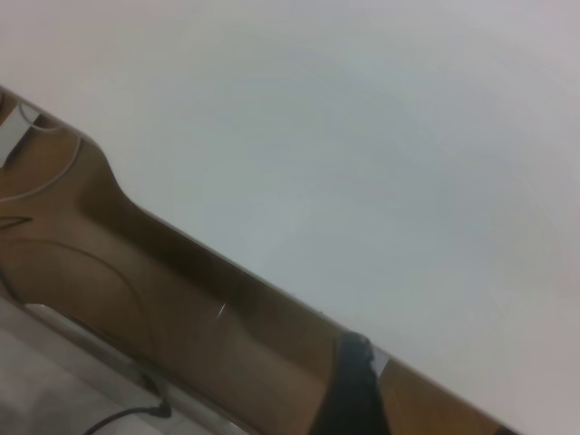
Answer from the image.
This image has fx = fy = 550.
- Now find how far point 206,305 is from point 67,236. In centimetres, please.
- 30.6 centimetres
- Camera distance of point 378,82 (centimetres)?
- 40.1 centimetres
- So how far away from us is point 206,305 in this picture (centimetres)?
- 104.2 centimetres
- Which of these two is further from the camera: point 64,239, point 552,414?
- point 64,239
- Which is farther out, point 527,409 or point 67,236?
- point 67,236
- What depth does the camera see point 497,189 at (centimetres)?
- 38.0 centimetres
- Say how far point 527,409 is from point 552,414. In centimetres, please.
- 1.6 centimetres
